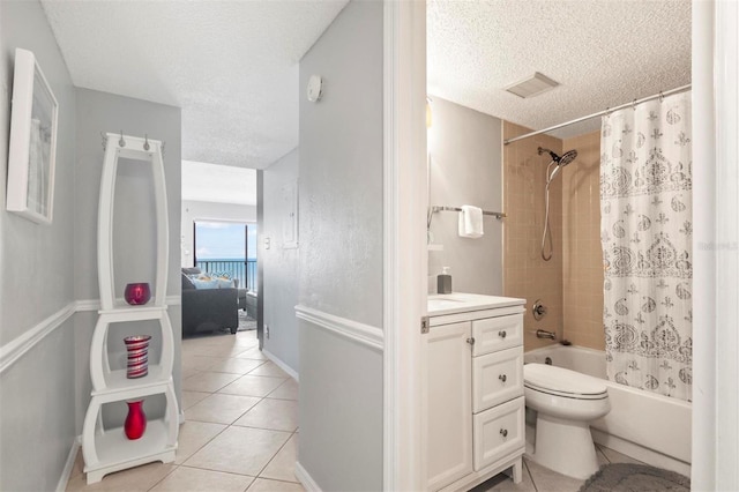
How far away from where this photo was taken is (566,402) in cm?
191

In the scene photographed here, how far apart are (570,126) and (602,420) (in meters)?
2.25

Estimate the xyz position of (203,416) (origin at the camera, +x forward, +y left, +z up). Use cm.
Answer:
(261, 124, -127)

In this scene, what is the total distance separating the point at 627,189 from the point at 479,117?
1105 mm

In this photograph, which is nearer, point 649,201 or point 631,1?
point 631,1

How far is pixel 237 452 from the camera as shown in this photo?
2.13 m

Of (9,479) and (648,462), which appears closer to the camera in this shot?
(9,479)

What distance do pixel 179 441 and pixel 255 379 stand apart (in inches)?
43.8

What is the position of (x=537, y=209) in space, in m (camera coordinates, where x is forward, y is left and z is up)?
(3.02, -1.45, 0.31)

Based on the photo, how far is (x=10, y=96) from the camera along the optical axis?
1.18 metres

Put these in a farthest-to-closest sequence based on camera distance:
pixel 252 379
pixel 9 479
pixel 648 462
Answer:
pixel 252 379
pixel 648 462
pixel 9 479

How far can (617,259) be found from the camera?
2289 millimetres

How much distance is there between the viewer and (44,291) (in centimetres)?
153

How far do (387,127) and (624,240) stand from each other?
6.37ft

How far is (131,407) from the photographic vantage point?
2.14m

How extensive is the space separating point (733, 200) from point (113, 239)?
2831mm

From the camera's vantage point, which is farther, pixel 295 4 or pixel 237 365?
pixel 237 365

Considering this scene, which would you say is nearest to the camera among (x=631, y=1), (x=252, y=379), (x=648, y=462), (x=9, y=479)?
(x=9, y=479)

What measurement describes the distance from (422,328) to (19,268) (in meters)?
1.44

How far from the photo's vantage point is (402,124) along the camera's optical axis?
1.22m

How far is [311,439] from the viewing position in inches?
68.7

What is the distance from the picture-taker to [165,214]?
213 centimetres

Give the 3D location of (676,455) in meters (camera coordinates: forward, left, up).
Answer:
(1.94, -1.71, -1.17)
